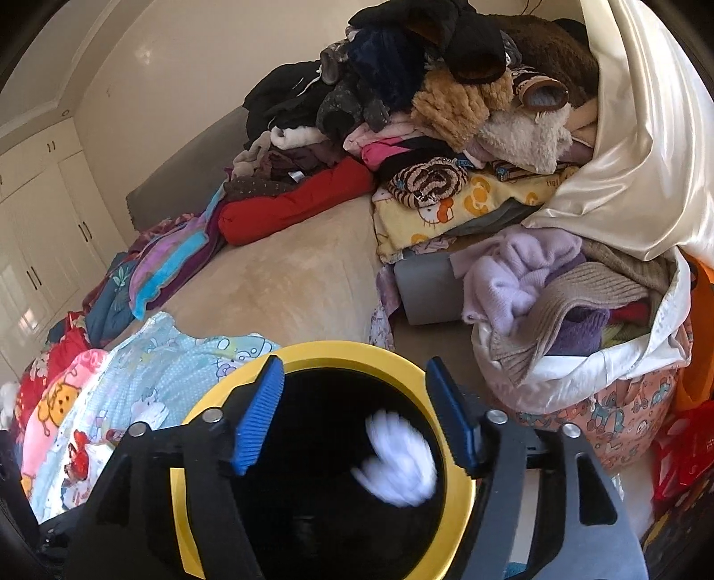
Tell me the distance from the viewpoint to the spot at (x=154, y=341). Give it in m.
0.482 m
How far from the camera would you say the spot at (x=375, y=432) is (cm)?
21.7 cm
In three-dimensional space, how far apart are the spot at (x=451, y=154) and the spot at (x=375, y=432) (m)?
0.676 m
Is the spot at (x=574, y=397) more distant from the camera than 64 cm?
No
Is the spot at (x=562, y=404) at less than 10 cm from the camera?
No
